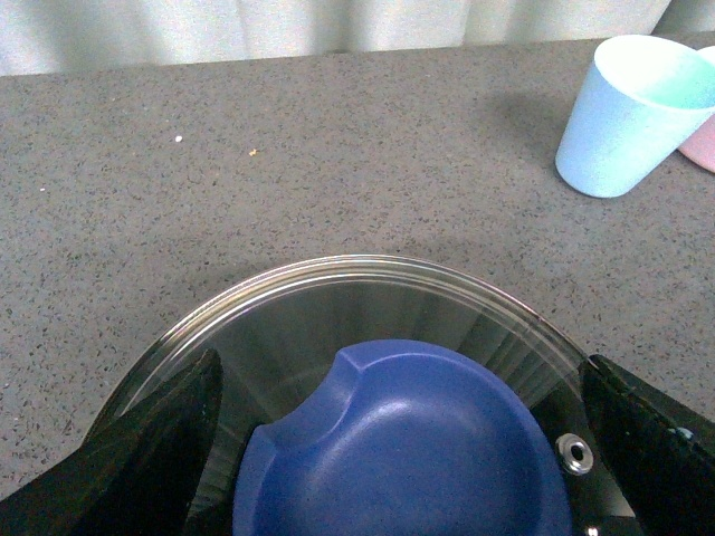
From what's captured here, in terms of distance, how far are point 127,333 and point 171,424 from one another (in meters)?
0.182

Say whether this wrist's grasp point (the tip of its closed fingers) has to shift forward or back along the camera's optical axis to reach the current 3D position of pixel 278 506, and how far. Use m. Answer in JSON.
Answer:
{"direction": "back", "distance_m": 0.022}

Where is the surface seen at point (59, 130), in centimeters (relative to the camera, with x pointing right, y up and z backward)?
(-21.7, 10.6, -32.4)

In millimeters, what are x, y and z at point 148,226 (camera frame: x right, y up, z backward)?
(-130, 30, -277)

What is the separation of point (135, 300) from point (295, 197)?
0.383 ft

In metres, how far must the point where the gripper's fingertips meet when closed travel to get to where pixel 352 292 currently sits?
0.062

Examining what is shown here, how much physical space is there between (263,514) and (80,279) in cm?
22.8

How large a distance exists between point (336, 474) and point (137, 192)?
26.6 centimetres

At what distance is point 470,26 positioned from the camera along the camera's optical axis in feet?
1.376

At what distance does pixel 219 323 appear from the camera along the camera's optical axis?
0.144 meters

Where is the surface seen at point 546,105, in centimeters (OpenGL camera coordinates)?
(16.1, 14.3, -37.4)

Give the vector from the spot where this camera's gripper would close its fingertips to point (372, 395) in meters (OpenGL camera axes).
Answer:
(-0.006, -0.003, 0.011)

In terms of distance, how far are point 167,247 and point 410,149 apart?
184mm

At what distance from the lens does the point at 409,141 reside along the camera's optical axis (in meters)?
0.336

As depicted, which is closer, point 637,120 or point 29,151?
point 637,120

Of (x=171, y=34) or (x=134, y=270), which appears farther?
(x=171, y=34)

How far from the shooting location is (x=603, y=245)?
0.952 feet

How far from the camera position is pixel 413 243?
28.0cm

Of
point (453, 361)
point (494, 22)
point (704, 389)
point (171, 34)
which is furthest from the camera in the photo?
point (494, 22)

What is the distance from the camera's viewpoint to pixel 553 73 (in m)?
0.403

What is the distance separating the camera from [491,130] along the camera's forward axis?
350 millimetres

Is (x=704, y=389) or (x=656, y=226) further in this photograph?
(x=656, y=226)

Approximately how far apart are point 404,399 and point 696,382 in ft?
0.755

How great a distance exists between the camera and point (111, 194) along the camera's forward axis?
0.290 m

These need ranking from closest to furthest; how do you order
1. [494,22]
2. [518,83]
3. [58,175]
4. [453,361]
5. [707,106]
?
[453,361] → [707,106] → [58,175] → [518,83] → [494,22]

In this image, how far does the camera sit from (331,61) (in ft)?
1.286

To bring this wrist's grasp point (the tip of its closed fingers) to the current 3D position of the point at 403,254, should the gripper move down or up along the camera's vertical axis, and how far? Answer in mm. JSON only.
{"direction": "up", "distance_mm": 34}
